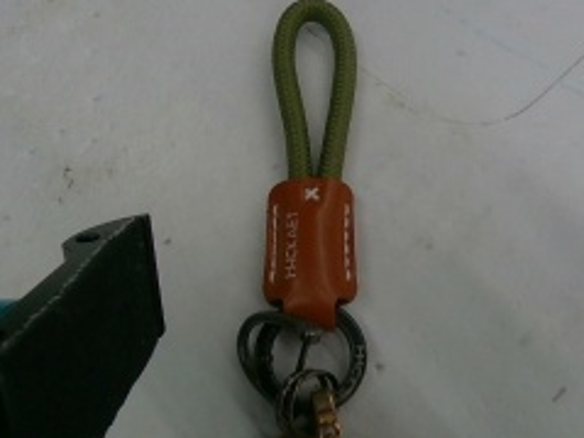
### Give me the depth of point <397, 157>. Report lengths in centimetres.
Looks like 15.5 cm.

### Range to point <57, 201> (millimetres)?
It's roughly 165 mm from the lens.

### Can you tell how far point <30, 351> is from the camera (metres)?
It's about 0.066 m away.

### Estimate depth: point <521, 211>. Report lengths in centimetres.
The camera is 14.3 cm from point <521, 211>.

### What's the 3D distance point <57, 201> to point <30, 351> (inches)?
My estimate is 4.2 in.

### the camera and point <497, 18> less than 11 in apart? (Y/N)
Y

